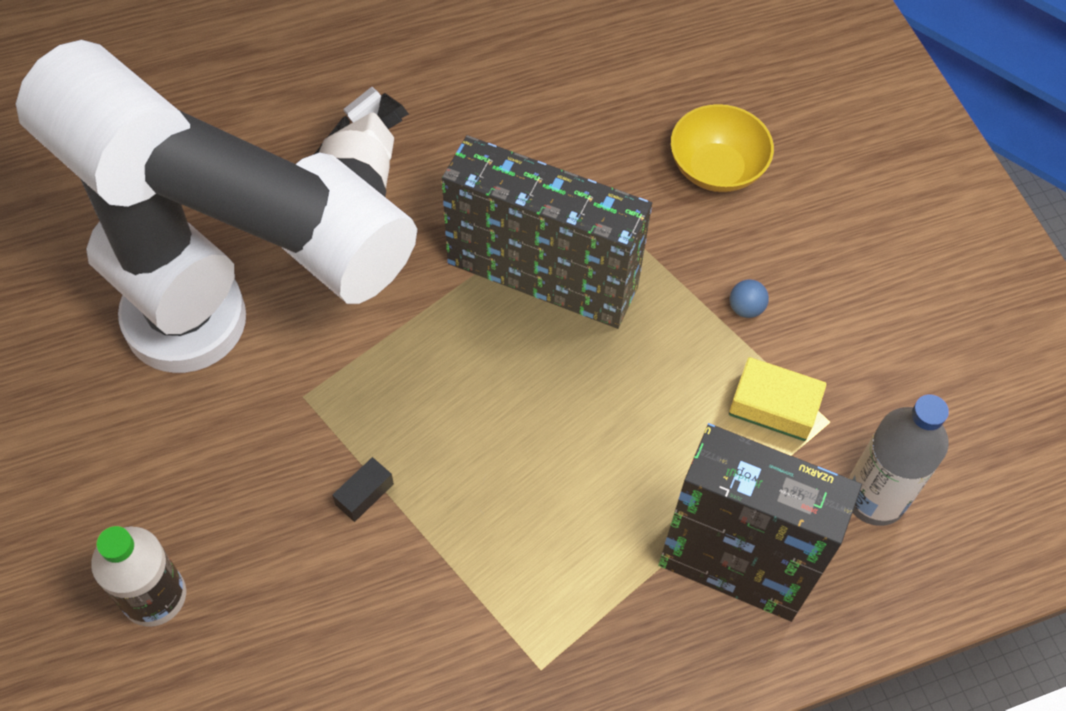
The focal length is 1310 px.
<question>What's the distance from my viewpoint to pixel x=1024, y=96? Use a full sentence.</question>
<answer>Pixel x=1024, y=96 sits 2.49m from the camera.</answer>
<question>between the box located at x=757, y=522 and the block located at x=363, y=105 which is further from camera
Use a full sentence.</question>
<answer>Of the box located at x=757, y=522 and the block located at x=363, y=105, the one farther from the camera is the block.</answer>
<question>Tell me if the bottle located at x=900, y=460 is nearer to the camera than 2m.</question>
<answer>Yes.</answer>
<question>When you look at this photo, can you tell me which of the two, pixel x=525, y=149 or pixel x=250, y=655, is positioned farther away from the camera that took it? Use a full sentence.</question>
<answer>Comparing pixel x=250, y=655 and pixel x=525, y=149, the more distant object is pixel x=525, y=149.</answer>
<question>What's farther from the viewpoint: pixel x=27, y=126 or pixel x=734, y=156? Use a full sentence.</question>
<answer>In this photo, of pixel x=27, y=126 and pixel x=734, y=156, the more distant one is pixel x=734, y=156.</answer>
<question>Looking at this photo, is pixel x=774, y=64 or pixel x=610, y=249 farther from where the picture was taken? Use a full sentence.</question>
<answer>Out of pixel x=774, y=64 and pixel x=610, y=249, the one further from the camera is pixel x=774, y=64.</answer>
